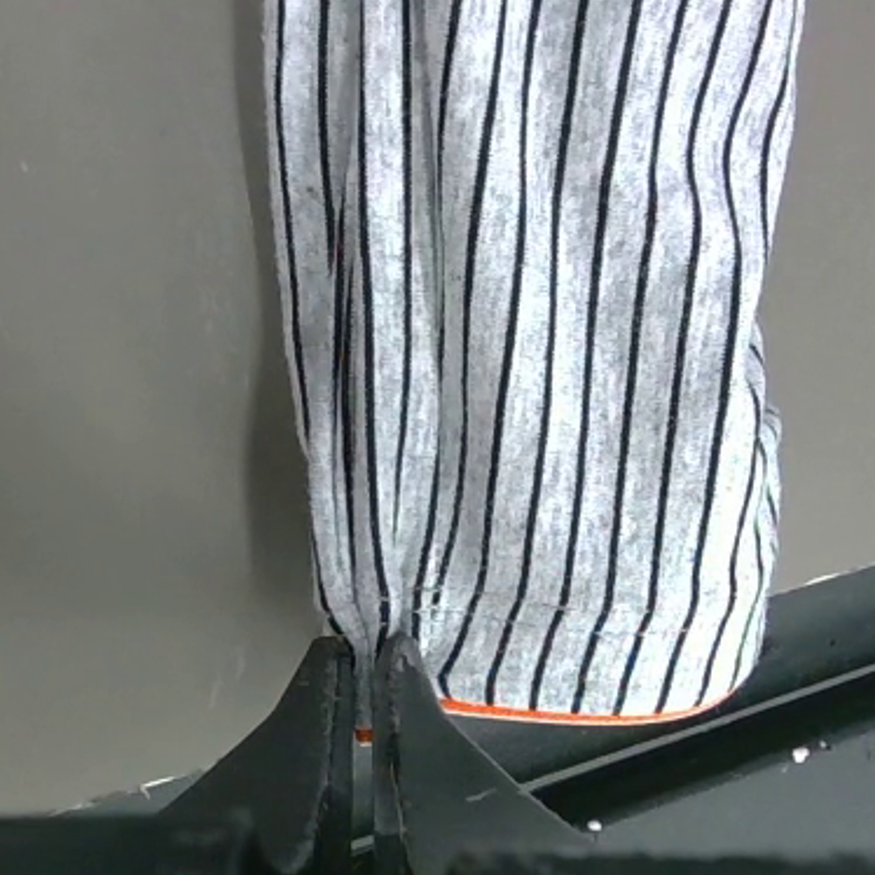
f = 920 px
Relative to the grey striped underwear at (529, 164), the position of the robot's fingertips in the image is lower.
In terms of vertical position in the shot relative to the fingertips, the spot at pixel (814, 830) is further down.
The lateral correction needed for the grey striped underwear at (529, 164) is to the right.
